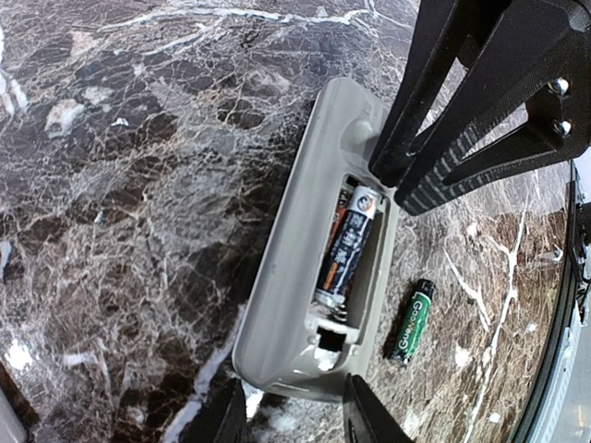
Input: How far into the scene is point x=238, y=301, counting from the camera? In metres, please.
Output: I'd estimate 0.106 metres.
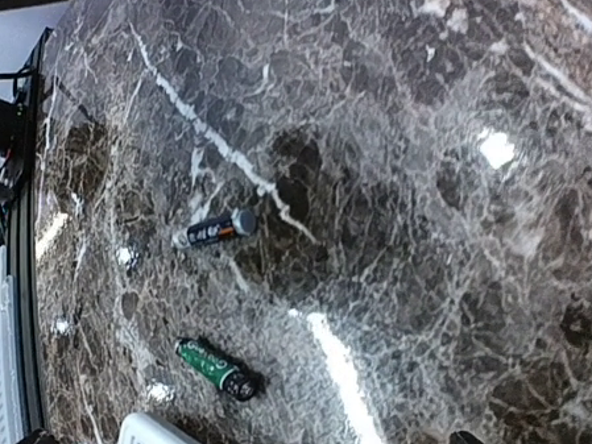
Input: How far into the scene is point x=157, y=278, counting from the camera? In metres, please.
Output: I'd estimate 0.213 metres.
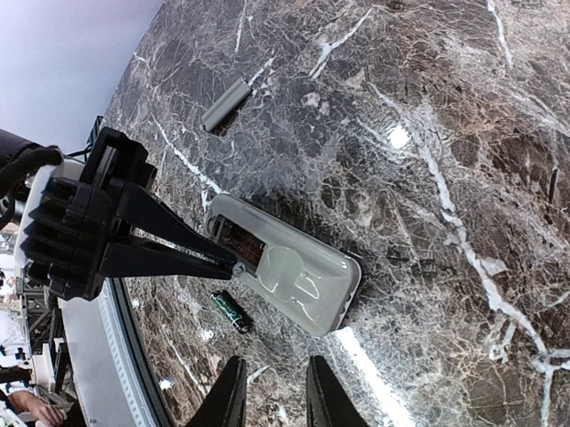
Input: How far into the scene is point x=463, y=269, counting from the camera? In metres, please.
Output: I'd estimate 0.129 metres.
